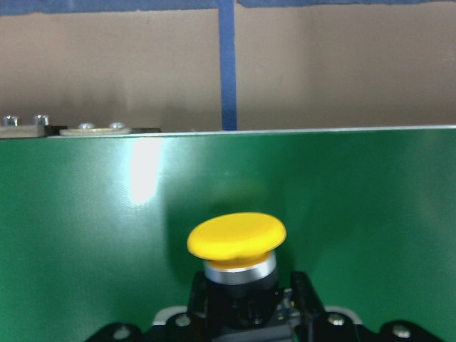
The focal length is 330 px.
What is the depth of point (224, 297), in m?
0.129
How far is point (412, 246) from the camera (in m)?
0.157
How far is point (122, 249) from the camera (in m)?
0.157
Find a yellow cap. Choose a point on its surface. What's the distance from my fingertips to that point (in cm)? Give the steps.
Where the fingertips would meet: pixel (255, 290), depth ≈ 16.0 cm
Yellow cap: pixel (236, 239), depth ≈ 12.9 cm
Forward = object depth - fingertip depth = 12.9 - 16.0 = -3.1 cm
Right of the fingertips ≈ -1.0 cm
Down from the fingertips ≈ -3.1 cm
Straight-line distance = sqrt(forward^2 + right^2 + down^2) = sqrt((-3.1)^2 + (-1.0)^2 + (-3.1)^2) = 4.5 cm
